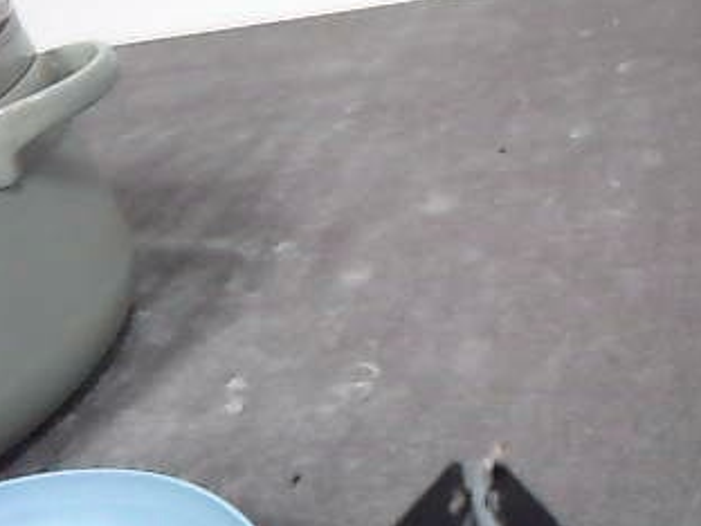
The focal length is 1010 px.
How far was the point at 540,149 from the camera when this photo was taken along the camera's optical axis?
1.622 feet

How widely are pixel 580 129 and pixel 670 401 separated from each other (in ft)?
0.717

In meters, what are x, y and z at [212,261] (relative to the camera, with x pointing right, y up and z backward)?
(-0.065, 0.000, -0.490)

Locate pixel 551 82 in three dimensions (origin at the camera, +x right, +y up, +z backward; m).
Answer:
(0.112, 0.102, -0.561)

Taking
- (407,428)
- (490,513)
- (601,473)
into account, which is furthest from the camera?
(407,428)

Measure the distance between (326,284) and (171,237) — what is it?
11.8cm

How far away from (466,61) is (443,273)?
0.808 feet

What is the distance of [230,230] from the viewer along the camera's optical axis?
1.688 ft

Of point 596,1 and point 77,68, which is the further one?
point 596,1

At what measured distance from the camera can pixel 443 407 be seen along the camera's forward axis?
0.345m

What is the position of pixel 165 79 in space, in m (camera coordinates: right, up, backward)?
(-0.132, 0.132, -0.761)

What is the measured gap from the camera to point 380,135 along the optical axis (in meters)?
0.565

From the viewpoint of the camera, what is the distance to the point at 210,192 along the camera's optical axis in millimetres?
561

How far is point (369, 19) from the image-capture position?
0.758 m

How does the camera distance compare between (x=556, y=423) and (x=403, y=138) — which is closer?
(x=556, y=423)

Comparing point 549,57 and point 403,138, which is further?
point 549,57

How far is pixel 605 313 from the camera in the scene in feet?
1.188

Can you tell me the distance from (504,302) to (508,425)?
7.3cm

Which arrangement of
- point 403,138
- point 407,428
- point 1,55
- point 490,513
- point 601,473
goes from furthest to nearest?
point 403,138 → point 1,55 → point 407,428 → point 601,473 → point 490,513

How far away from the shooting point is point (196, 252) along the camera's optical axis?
1.648 ft

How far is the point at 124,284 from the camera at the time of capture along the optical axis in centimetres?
42.5

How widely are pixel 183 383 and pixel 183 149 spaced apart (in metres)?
0.251

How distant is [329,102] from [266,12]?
214 mm
